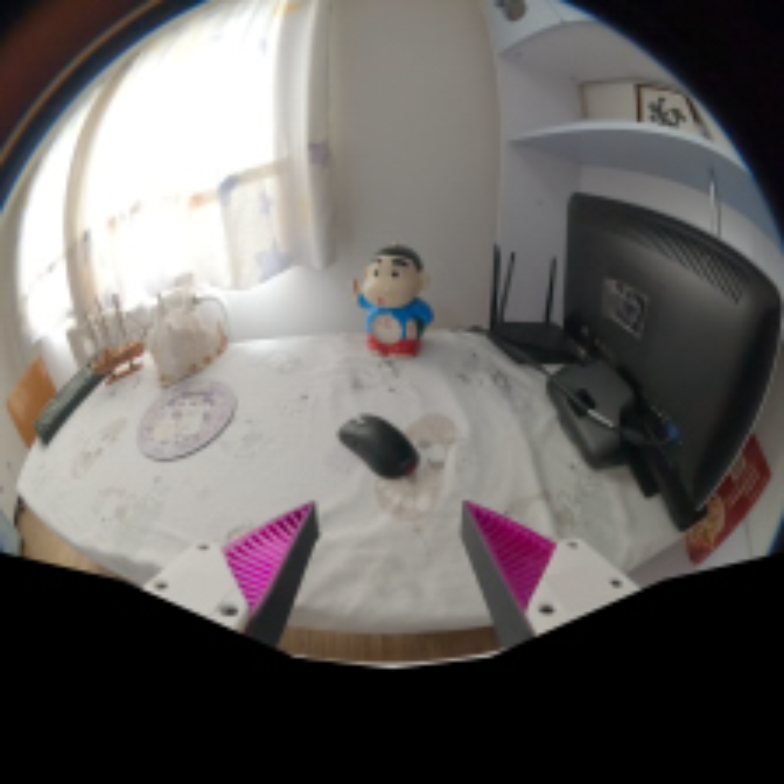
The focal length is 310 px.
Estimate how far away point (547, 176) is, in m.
0.638
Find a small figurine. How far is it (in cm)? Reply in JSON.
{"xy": [397, 323], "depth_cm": 58.2}
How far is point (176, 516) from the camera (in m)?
0.312
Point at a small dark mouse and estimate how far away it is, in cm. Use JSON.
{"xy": [386, 453], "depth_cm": 39.8}
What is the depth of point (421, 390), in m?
0.548
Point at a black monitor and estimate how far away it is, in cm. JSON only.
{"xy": [621, 267], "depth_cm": 32.0}
